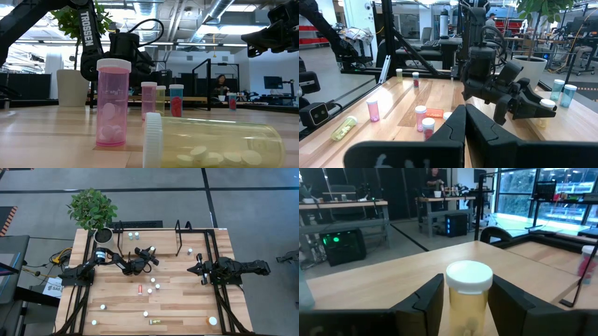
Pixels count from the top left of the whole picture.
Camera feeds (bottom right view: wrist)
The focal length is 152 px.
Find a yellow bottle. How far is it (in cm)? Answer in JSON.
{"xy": [468, 294], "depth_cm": 8.5}
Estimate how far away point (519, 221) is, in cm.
419.5
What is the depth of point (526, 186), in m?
4.249
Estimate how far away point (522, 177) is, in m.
4.301
